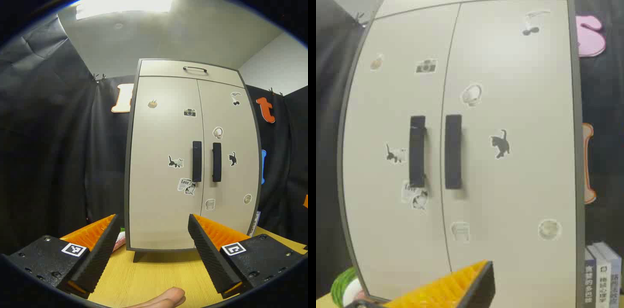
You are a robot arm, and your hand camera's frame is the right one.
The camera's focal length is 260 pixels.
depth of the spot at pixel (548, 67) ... 45 centimeters
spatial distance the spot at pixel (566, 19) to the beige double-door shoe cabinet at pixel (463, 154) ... 40 centimeters
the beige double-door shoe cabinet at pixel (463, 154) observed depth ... 47 centimeters
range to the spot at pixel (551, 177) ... 43 centimeters
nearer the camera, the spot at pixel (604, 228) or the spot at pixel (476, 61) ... The spot at pixel (476, 61)
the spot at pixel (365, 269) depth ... 51 centimeters
